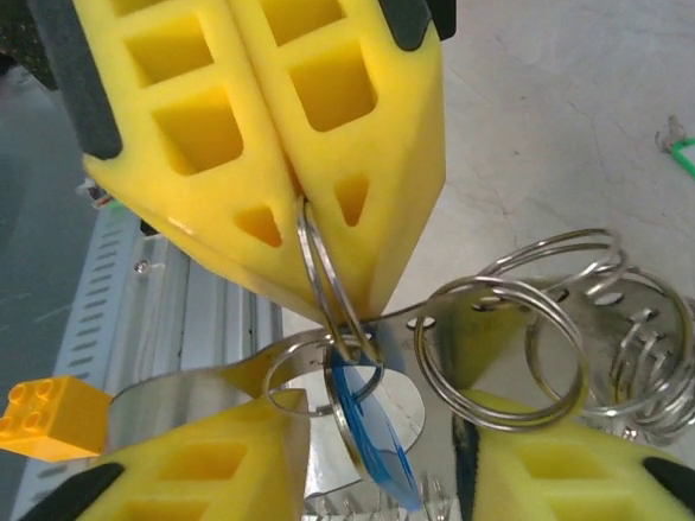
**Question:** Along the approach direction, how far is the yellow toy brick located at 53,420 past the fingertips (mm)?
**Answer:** approx. 96mm

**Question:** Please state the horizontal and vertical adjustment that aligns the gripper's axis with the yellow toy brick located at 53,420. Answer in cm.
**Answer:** left: 16.0cm, down: 10.9cm

